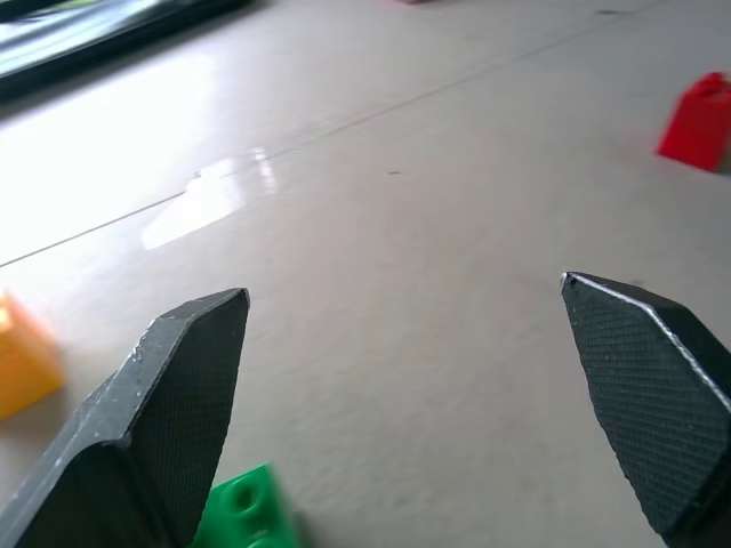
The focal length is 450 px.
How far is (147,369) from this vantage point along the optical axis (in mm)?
64

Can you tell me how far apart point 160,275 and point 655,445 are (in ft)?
0.759

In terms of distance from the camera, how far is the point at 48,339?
8.22 inches

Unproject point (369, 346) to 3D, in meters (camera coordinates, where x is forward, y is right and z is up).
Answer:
(0.187, 0.002, -0.029)

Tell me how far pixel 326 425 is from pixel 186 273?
4.85 inches

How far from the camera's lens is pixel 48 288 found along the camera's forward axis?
24.4 cm

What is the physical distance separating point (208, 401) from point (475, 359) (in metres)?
0.120

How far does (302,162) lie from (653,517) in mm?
276

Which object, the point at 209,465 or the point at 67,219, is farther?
the point at 67,219

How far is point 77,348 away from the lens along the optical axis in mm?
206

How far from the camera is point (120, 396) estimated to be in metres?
0.061

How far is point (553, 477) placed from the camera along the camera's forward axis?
0.140 meters

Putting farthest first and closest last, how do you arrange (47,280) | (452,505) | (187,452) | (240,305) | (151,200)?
(151,200)
(47,280)
(452,505)
(240,305)
(187,452)

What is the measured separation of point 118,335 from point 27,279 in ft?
0.298

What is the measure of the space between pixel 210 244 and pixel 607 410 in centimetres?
21.9

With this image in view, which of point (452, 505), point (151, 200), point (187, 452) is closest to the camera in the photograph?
point (187, 452)

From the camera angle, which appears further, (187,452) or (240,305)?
(240,305)

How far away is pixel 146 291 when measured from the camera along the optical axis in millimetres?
231

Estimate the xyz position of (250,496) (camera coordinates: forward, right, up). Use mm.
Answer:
(119, -30, -59)

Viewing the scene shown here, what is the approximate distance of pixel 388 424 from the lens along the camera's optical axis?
0.160 m

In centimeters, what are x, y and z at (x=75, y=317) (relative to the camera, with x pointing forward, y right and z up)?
(22.2, -14.4, -2.1)

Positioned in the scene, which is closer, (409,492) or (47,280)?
(409,492)

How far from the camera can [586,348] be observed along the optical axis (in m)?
0.094
